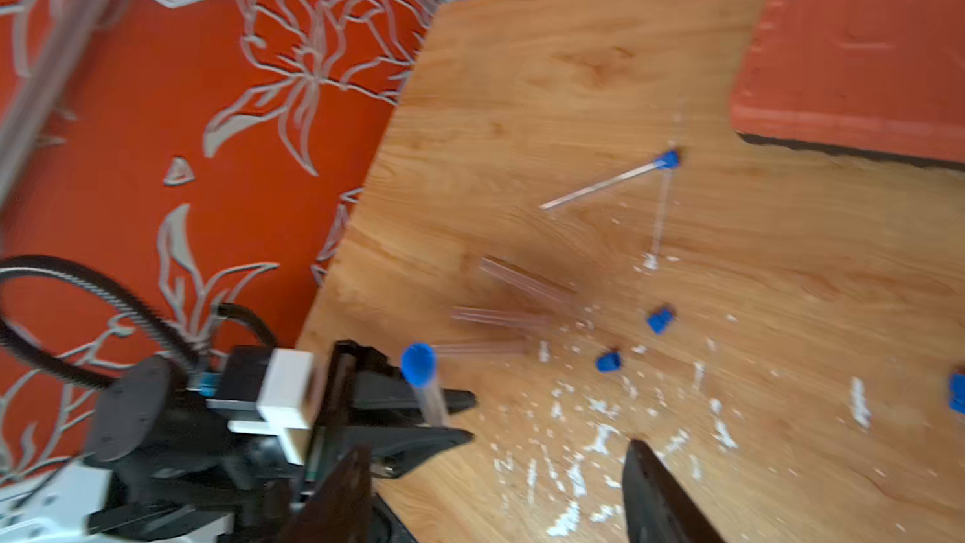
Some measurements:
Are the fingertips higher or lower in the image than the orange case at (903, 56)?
lower
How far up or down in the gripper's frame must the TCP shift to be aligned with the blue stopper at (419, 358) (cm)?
down: 12.2 centimeters
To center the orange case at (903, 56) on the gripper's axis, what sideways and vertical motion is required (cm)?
right: 28.1 centimeters, up: 4.6 centimeters
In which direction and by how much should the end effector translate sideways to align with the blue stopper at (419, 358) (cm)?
left: 5.6 centimeters
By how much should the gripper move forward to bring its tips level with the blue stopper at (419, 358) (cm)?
approximately 16.0 centimeters
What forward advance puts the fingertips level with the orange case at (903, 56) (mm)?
approximately 259 millimeters
